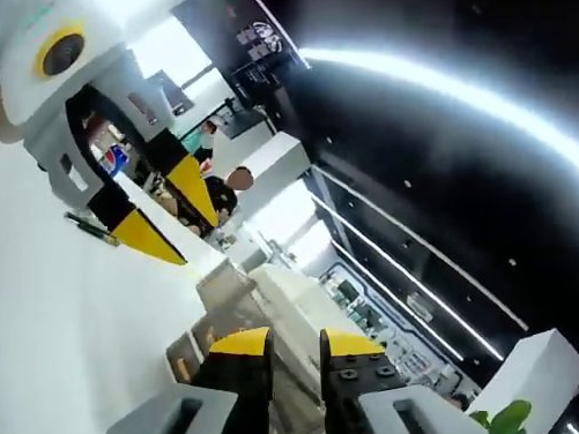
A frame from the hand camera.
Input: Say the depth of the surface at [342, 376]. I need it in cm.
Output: 6.4 cm
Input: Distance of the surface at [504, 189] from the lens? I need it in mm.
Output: 1658 mm
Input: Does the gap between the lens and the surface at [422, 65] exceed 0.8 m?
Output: yep
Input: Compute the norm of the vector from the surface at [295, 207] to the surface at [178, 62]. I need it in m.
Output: 3.853 m
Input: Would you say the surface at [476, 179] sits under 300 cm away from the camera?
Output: yep
